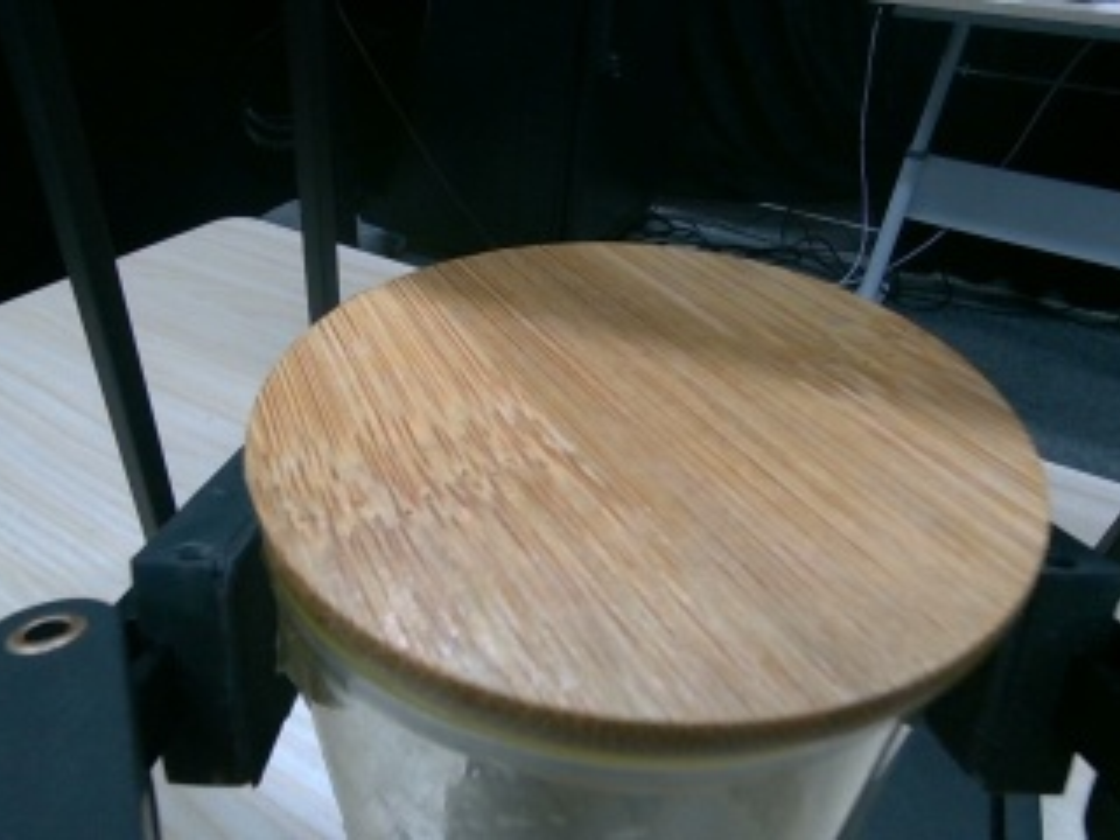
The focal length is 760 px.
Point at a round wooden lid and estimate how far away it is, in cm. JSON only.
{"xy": [649, 491], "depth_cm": 6.6}
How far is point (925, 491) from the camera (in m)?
0.066
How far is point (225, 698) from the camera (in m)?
0.070
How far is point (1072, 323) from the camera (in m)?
1.927
